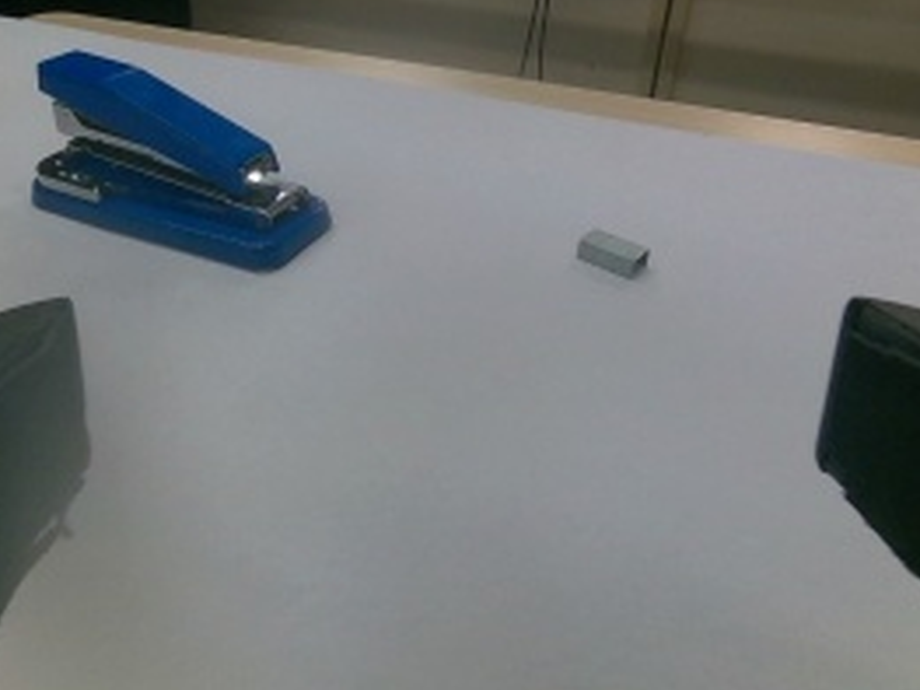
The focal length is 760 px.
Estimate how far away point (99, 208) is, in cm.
31.5
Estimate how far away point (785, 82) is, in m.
1.369
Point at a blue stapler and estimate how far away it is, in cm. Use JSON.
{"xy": [162, 173], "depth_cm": 31.1}
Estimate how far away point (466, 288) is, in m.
0.278
